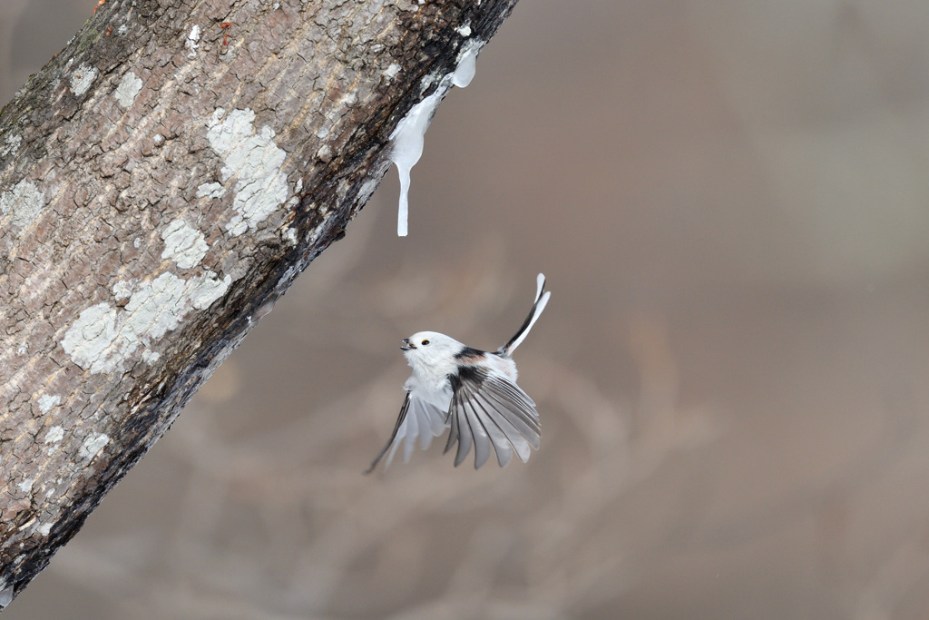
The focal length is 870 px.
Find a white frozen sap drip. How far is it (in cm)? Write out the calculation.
Location: (421, 123)
Opposite edges: (396, 234), (469, 41)
Apparent span = sqrt((469 - 396)**2 + (234 - 41)**2) = 206 px
Physical span ~ 10.2 cm
Distance = focal length * physical span / apparent span = 870 * 10.2 / 206 = 43.1 cm
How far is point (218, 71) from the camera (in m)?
0.39
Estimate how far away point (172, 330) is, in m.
0.39
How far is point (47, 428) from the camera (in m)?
0.39
